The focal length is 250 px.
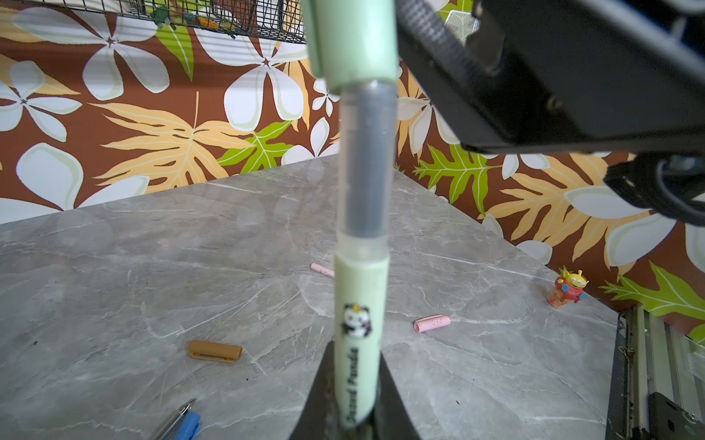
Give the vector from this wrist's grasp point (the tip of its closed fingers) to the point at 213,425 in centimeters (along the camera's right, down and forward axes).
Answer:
(-13.3, 13.9, 14.6)

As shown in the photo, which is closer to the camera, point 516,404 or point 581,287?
point 516,404

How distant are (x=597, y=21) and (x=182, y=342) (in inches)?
15.01

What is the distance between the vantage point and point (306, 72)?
562 millimetres

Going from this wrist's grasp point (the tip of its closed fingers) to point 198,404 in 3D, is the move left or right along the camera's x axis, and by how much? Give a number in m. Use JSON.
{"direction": "left", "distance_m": 0.155}

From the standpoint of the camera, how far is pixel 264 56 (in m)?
0.485

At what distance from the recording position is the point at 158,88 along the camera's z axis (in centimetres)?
40.3

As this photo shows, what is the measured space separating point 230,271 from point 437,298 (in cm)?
33.2

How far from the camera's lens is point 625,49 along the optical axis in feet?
0.125

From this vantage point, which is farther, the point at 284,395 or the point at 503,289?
the point at 503,289

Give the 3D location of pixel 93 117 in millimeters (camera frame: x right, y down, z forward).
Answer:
(-386, -140, 368)

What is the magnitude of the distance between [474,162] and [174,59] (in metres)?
0.658

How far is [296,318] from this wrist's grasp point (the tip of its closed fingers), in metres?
0.267

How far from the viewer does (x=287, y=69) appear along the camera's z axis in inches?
20.87

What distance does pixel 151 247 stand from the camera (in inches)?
14.86

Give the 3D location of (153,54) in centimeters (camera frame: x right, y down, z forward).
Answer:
(-30.3, -23.4, 37.8)

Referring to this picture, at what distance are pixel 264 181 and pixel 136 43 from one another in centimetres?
28.8

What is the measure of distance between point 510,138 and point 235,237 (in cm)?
43.3

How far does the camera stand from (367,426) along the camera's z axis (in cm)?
6.6

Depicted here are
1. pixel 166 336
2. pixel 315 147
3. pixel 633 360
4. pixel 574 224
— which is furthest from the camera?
pixel 315 147

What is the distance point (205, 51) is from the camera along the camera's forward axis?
41.9cm

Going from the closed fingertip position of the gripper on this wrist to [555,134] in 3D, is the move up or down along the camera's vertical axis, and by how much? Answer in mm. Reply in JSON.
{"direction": "up", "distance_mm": 72}

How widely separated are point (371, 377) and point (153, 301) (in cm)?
37.1

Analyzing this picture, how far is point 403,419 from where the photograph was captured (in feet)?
0.204

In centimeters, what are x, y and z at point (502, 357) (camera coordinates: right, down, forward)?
(21.6, 18.8, 35.4)

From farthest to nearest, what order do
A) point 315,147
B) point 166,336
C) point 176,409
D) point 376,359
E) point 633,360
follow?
point 315,147 > point 633,360 > point 166,336 > point 176,409 > point 376,359

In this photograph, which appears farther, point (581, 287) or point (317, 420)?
point (581, 287)
